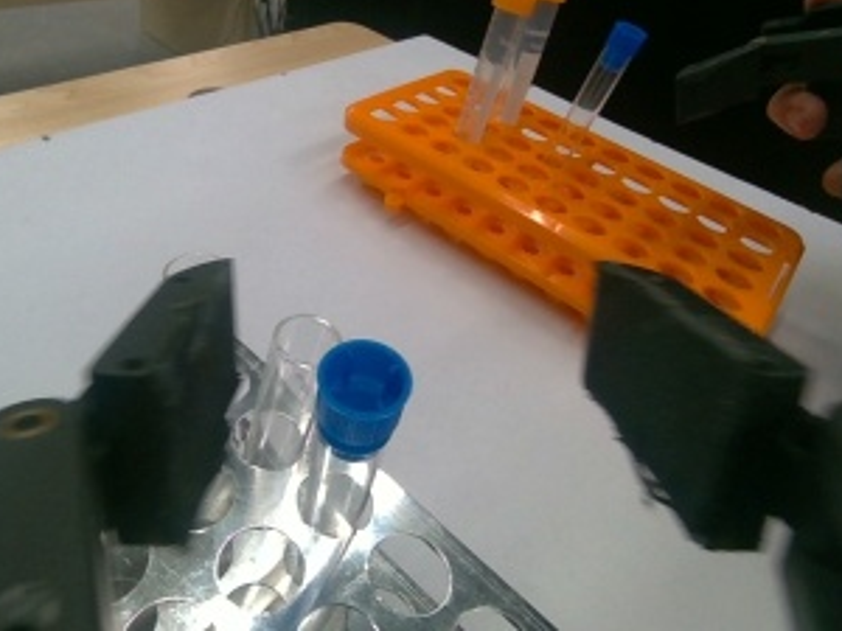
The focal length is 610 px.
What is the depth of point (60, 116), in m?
0.432
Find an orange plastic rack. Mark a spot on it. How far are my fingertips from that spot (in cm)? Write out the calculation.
Where the fingertips would meet: pixel (404, 305), depth ≈ 11.2 cm
Orange plastic rack: pixel (554, 208), depth ≈ 32.1 cm
Ahead = object depth - fingertip depth = 32.1 - 11.2 = 20.9 cm
Right of the fingertips ≈ 9.8 cm
Down from the fingertips ≈ -4.7 cm
Distance = sqrt(ahead^2 + right^2 + down^2) = sqrt(20.9^2 + 9.8^2 + (-4.7)^2) = 23.6 cm
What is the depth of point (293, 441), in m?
0.155
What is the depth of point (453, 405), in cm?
26.9
